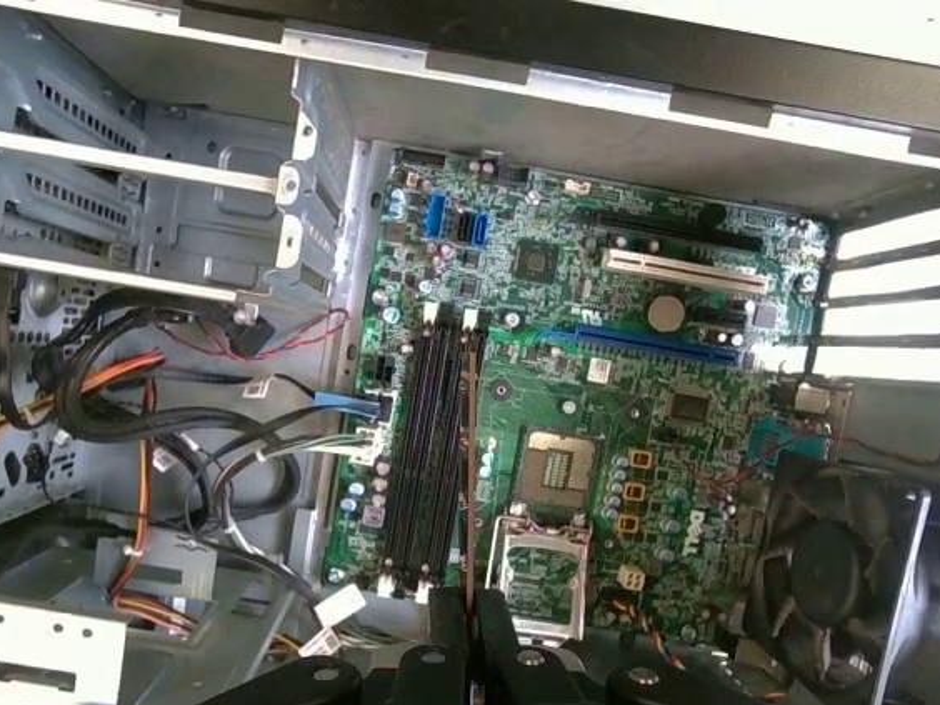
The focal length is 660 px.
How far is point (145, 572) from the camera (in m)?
0.33
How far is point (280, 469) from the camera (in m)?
0.38
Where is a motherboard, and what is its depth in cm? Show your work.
Location: (569, 329)
Endpoints: (359, 372), (821, 447)
Apparent size = √((821 − 359)² + (447 − 372)²) = 468 px
Physical size ≈ 24.4 cm
Distance = focal length × physical size ÷ apparent size = 660 × 24.4 ÷ 468 = 34.4 cm
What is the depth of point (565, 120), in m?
0.28
